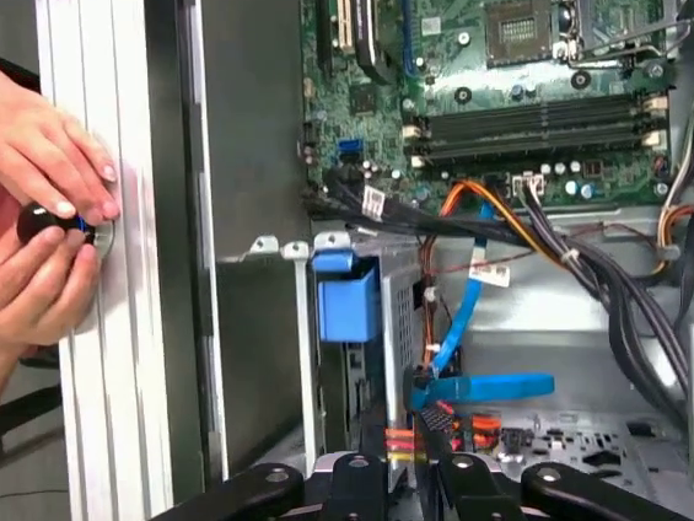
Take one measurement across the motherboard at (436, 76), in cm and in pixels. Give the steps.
Real span ~ 25.0 cm
Endpoints: (304, 76), (672, 76)
Span in pixels = 672 - 304 = 368 px
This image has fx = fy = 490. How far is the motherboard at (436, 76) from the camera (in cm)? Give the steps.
Distance from the camera = focal length * real span / span in pixels = 490 * 25.0 / 368 = 33.3 cm
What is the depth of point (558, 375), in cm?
33.9
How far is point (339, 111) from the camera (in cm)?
36.4
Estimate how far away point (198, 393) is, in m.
0.223
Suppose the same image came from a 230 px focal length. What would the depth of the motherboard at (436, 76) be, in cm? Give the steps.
Distance from the camera = focal length * real span / span in pixels = 230 * 25.0 / 368 = 15.6 cm
